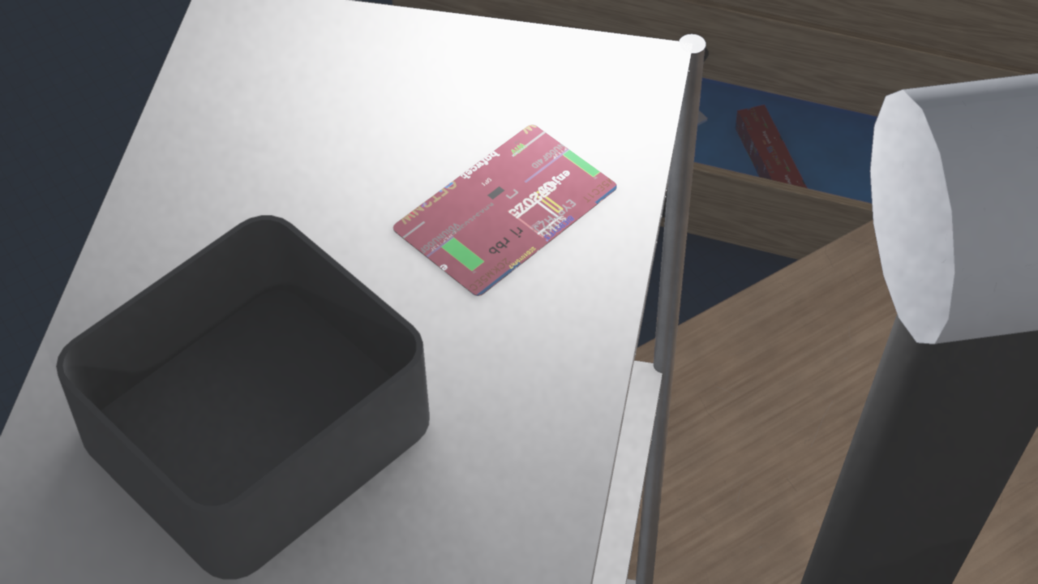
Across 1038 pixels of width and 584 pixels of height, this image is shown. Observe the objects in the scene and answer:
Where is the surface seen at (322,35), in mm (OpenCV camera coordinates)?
(-92, -120, 843)

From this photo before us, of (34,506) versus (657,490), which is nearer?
(34,506)

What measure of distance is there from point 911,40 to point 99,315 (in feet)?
5.338

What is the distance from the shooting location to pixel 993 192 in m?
0.597

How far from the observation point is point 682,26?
2304 millimetres

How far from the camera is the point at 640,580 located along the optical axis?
1228mm

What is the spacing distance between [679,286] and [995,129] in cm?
37.9

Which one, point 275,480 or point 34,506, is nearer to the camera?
point 275,480

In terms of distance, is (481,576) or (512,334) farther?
(512,334)

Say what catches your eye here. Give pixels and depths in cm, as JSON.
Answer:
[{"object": "tray", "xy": [247, 393], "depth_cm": 71.4}]

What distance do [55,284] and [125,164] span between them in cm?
178.7

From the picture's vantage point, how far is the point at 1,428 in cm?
236.9

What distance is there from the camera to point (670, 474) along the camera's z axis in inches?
51.37

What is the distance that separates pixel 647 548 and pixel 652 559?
0.054 feet

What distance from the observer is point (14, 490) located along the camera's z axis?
691mm

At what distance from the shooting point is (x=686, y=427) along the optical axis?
132.9 cm

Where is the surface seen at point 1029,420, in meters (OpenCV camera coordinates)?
(0.205, 0.052, 0.725)

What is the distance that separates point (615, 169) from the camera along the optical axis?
78.9 centimetres
